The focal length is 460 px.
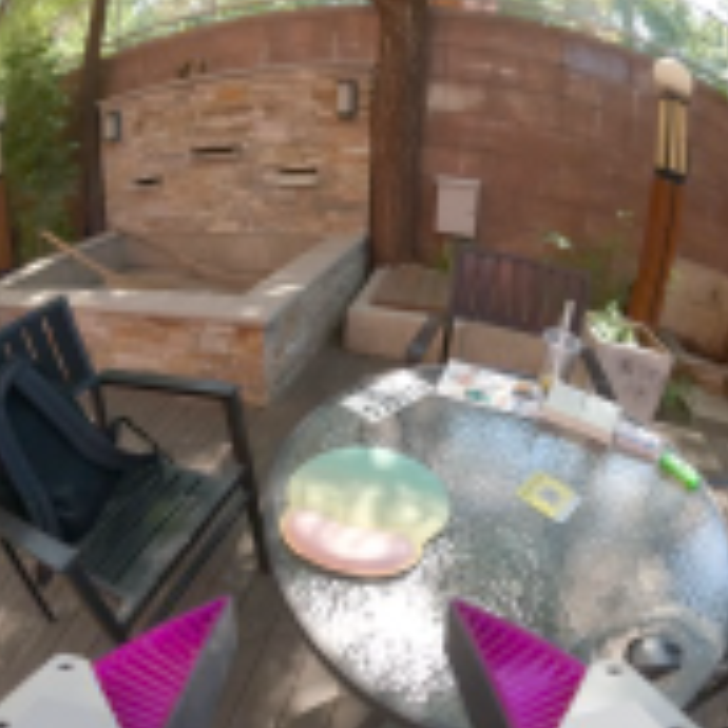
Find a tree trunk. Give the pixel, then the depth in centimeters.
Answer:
(398, 60), 276.7 centimeters

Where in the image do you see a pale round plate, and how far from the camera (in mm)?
(361, 509), 588 mm

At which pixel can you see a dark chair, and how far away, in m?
[171, 524], 0.904 m

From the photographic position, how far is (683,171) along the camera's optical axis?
184.1 centimetres

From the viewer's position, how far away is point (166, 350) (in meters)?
2.11

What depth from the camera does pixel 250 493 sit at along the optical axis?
1.13 m

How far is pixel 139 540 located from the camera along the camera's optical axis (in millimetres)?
854

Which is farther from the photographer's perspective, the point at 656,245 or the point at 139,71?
the point at 139,71

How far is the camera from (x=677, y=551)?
531 mm

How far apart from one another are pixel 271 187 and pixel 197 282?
977mm

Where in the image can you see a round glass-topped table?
(503,561)

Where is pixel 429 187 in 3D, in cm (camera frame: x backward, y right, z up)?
(-346.1, 52.8, 141.7)

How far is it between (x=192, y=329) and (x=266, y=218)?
1.90 m

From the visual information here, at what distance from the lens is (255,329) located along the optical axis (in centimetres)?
195.4

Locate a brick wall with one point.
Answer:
[540,139]

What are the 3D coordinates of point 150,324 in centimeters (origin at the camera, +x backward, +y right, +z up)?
(-207.0, -102.4, 22.0)

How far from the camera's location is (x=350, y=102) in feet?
9.78

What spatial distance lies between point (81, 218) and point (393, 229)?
2873 millimetres

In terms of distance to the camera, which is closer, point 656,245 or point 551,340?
point 551,340

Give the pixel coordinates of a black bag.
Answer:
(39, 419)

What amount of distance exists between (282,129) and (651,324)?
114.58 inches

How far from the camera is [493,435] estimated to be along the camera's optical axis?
766 millimetres

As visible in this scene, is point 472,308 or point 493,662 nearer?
point 493,662
